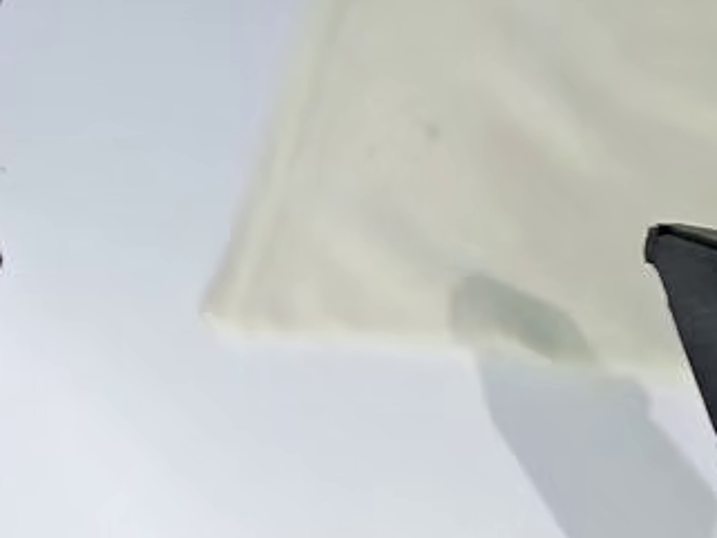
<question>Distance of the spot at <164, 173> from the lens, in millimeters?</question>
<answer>302 millimeters</answer>
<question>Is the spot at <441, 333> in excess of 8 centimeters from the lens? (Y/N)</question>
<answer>Y</answer>
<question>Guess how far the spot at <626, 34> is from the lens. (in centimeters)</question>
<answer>18.3 centimeters</answer>
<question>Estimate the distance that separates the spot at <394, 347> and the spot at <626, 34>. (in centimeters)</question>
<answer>10.8 centimeters</answer>
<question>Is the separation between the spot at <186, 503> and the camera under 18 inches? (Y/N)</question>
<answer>Y</answer>
